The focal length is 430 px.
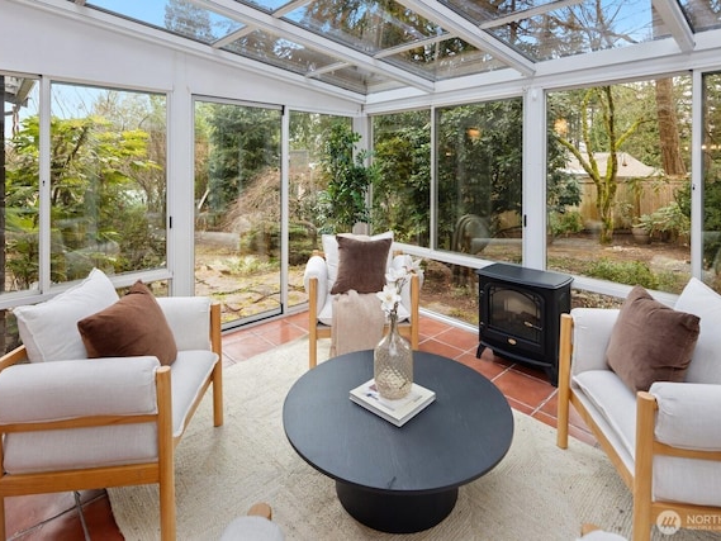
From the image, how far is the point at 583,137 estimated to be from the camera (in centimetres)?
338

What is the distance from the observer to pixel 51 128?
305 cm

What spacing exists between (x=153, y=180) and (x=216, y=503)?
105 inches

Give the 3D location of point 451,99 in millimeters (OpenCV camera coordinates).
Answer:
(878, -1643, 4124)

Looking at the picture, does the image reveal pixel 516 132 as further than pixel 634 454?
Yes

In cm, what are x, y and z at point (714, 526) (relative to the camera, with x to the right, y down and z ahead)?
(123, 89, 148)

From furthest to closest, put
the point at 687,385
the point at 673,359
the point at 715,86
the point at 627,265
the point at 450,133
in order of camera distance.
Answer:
1. the point at 450,133
2. the point at 627,265
3. the point at 715,86
4. the point at 673,359
5. the point at 687,385

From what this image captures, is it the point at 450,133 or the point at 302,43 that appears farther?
the point at 450,133

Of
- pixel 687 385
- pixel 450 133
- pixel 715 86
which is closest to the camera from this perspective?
pixel 687 385

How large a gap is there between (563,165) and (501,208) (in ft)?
2.06

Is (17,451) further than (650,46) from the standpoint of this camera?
No

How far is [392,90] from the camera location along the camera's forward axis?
15.2 ft

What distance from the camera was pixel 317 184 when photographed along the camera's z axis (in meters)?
4.83

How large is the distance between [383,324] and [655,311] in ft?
5.82

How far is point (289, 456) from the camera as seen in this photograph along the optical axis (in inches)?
90.8

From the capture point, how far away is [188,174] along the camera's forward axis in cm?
378

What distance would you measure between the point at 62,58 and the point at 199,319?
6.94 ft

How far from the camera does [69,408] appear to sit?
5.27 ft

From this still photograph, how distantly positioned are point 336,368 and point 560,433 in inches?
50.6

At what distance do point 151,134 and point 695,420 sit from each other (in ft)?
12.8

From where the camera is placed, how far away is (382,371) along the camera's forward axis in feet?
6.43

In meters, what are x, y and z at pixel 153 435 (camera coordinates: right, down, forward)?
(-0.80, 0.64, 1.69)

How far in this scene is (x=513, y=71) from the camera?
3624 mm
